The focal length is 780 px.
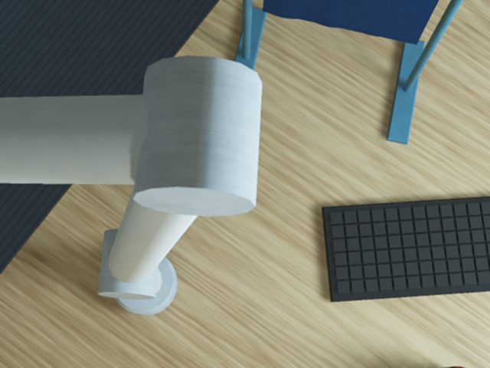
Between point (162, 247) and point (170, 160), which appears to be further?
point (162, 247)

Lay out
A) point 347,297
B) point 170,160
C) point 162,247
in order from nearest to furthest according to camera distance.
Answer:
point 170,160
point 162,247
point 347,297

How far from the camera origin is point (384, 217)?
3.499ft

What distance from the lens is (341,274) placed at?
1043 millimetres

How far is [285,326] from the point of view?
1.041m

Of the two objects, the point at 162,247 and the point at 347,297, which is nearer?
the point at 162,247

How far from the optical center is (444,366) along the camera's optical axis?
103.0cm

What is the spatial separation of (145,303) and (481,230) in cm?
46.6

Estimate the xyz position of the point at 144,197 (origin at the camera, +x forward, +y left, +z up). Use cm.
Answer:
(41.2, 5.3, -0.7)

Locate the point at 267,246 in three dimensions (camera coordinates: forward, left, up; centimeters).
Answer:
(106.9, -3.1, -8.6)

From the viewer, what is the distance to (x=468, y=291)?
104.3 centimetres

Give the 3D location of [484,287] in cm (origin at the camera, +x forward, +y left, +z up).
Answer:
(104.3, -32.1, -13.9)

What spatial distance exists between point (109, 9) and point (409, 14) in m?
1.087

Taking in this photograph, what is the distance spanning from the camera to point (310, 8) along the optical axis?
0.928 m

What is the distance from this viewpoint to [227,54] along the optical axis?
114.1cm

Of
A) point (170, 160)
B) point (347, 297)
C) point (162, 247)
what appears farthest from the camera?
point (347, 297)

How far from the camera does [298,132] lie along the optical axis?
43.75 inches

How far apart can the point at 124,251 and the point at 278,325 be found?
40.0cm

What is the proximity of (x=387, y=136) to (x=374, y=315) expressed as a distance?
0.827ft

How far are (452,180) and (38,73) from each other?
106.1cm

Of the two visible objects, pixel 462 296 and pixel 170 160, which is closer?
pixel 170 160

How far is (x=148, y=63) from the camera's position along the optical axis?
179.5 centimetres

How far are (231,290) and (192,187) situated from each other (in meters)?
0.681
